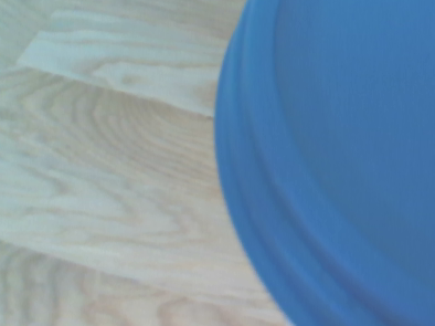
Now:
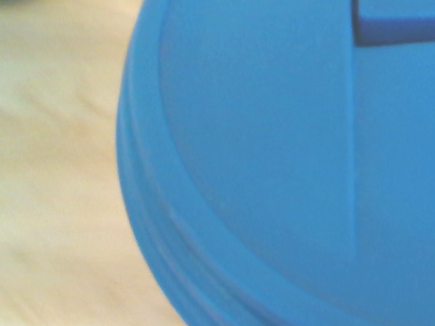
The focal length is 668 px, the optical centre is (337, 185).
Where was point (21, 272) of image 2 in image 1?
out of view
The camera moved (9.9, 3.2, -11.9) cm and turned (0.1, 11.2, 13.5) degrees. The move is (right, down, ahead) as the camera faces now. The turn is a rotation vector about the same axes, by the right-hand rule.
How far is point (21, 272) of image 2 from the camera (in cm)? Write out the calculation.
In image 1: out of view, so can't triangulate
Depth by eye ≈ 40.9 cm
